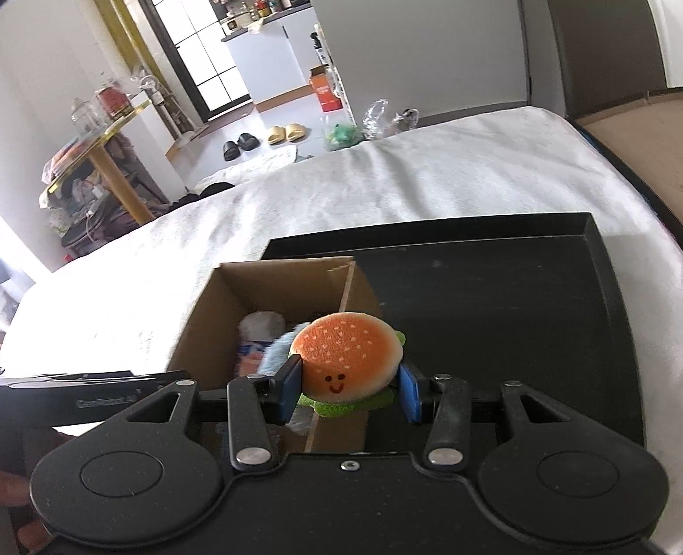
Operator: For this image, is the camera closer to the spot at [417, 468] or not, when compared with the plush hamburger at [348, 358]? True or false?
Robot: True
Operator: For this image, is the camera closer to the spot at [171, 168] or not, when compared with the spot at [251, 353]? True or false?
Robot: False
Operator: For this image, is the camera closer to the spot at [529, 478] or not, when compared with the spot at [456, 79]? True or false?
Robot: True
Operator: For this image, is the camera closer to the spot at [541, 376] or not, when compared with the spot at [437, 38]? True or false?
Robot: True
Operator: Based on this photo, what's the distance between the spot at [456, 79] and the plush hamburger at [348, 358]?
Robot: 57.9 in
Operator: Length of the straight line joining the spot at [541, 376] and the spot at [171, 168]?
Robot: 76.2 in
